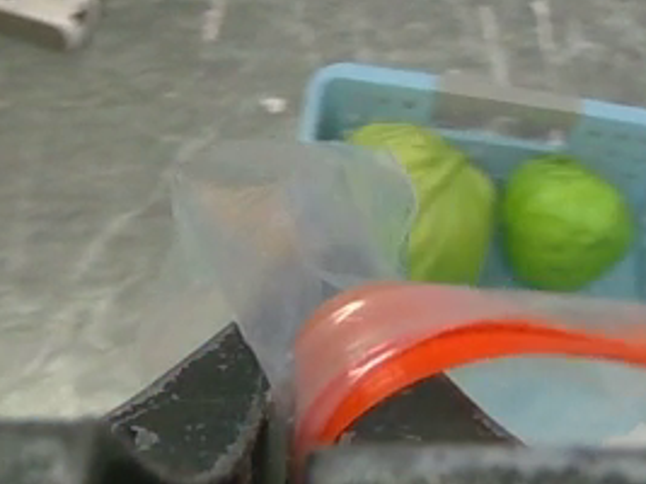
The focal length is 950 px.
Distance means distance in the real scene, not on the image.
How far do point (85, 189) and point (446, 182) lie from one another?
0.211 metres

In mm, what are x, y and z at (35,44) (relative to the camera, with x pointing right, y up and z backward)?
(-179, 123, -589)

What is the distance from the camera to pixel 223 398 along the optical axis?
0.092m

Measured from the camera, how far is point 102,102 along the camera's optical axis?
1.886 ft

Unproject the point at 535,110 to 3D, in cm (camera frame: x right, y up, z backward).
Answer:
(11.4, 7.1, -49.7)

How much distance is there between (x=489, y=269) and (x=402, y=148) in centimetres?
10.5

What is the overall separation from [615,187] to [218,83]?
0.814ft

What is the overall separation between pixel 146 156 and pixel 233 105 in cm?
6.3

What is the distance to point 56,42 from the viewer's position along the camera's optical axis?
0.583 metres

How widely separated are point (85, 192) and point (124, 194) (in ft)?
0.071

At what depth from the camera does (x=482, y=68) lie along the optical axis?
2.009ft

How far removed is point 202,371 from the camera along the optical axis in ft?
0.329

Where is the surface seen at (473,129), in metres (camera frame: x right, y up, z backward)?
(0.083, 0.062, -0.517)

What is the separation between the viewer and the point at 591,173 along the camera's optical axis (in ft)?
1.632

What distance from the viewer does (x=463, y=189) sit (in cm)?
47.1

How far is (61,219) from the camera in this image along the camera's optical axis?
53.3cm

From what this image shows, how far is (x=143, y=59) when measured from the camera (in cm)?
59.3

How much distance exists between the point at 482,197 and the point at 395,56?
6.59 inches
